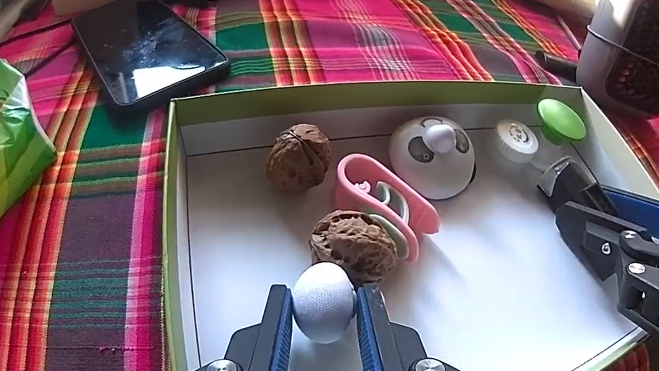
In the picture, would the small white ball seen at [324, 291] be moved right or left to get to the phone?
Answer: left
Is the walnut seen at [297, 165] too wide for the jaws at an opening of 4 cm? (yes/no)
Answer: No.
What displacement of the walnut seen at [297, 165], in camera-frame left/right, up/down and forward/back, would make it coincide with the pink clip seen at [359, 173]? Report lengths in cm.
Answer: right 2.5, down 0.2, forward 1.2
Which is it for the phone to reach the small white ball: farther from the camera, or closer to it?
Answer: closer
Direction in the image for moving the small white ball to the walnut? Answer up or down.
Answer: up
